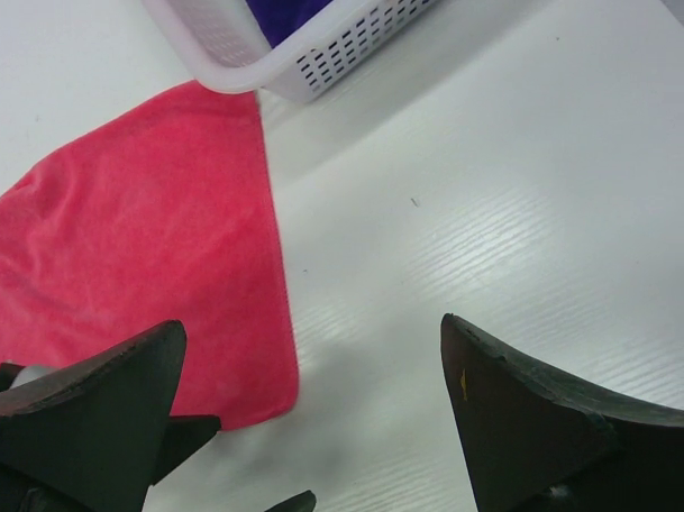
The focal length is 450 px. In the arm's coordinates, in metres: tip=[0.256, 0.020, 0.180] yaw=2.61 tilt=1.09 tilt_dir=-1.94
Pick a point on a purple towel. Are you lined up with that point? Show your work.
Purple towel: pixel (281, 17)
Spot straight below the gripper: (391, 343)
Error right in the image ≈ -0.067 m
Error up in the image ≈ 0.242 m
Image right, in the arm's axes = (cos(yaw), sin(yaw)) = (cos(2.61), sin(2.61)) = (-0.862, 0.507)
Image up, in the arm's axes = (-sin(yaw), cos(yaw)) = (-0.507, -0.862)
Move = error right * image right + error up * image up = -0.067 * (-0.862, 0.507) + 0.242 * (-0.507, -0.862) = (-0.065, -0.243) m
Target = tip + move = (0.256, 0.020) + (-0.065, -0.243) = (0.191, -0.223) m
Length of the move = sqrt((-0.065)^2 + (-0.243)^2) = 0.252 m
Lined up (within 0.02 m)? 0.252 >= 0.02, so no
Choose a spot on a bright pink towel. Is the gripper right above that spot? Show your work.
Bright pink towel: pixel (143, 225)
Spot straight below the gripper: (391, 343)
Error right in the image ≈ -0.198 m
Error up in the image ≈ 0.100 m
Image right, in the arm's axes = (cos(yaw), sin(yaw)) = (cos(2.61), sin(2.61)) = (-0.862, 0.507)
Image up, in the arm's axes = (-sin(yaw), cos(yaw)) = (-0.507, -0.862)
Move = error right * image right + error up * image up = -0.198 * (-0.862, 0.507) + 0.100 * (-0.507, -0.862) = (0.120, -0.187) m
Target = tip + move = (0.256, 0.020) + (0.120, -0.187) = (0.376, -0.167) m
Length of the move = sqrt(0.120^2 + (-0.187)^2) = 0.222 m
Lined up (within 0.02 m)? 0.222 >= 0.02, so no
